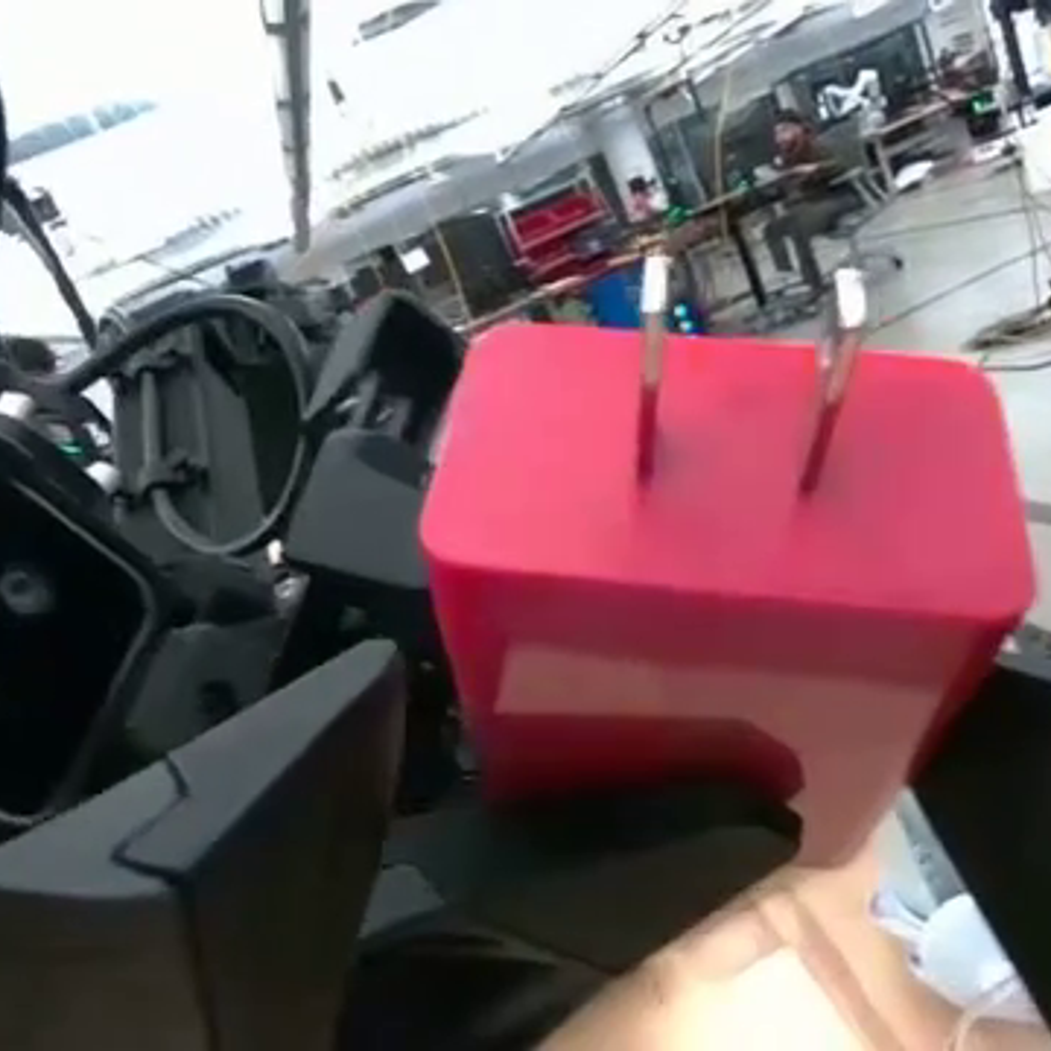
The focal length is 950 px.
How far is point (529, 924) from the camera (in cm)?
10.6
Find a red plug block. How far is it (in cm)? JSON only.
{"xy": [728, 617], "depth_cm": 7.4}
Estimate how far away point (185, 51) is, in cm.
422.9
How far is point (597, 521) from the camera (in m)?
0.07
